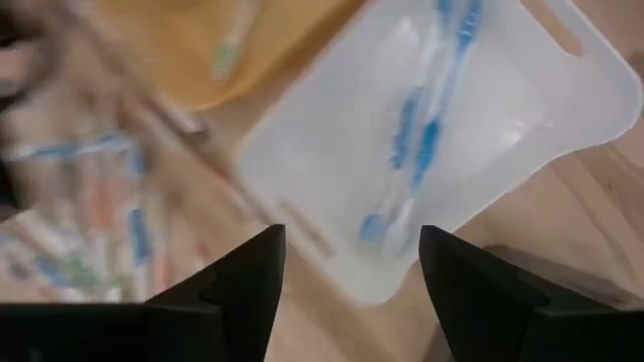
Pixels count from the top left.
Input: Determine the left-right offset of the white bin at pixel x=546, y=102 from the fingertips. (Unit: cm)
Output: 15.0 right
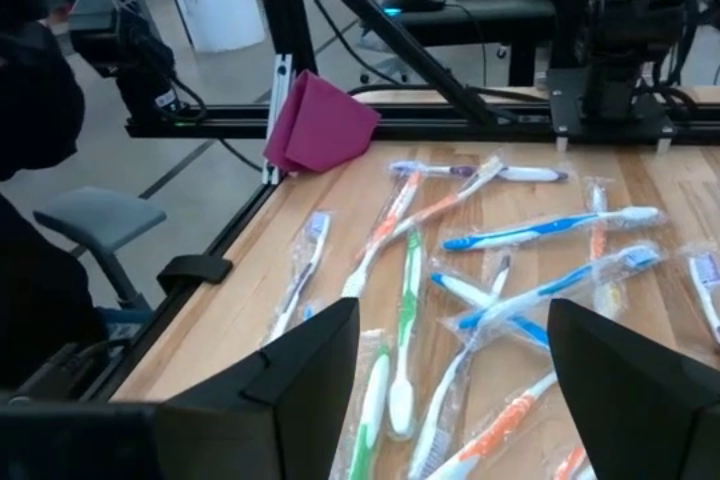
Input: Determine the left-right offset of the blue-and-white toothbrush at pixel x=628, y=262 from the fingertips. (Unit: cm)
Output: 15.3 right
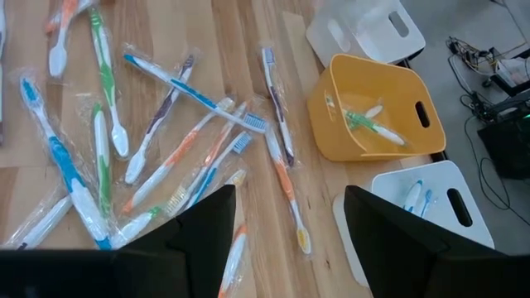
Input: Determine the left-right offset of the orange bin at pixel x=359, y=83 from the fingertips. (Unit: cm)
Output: 14.3 right
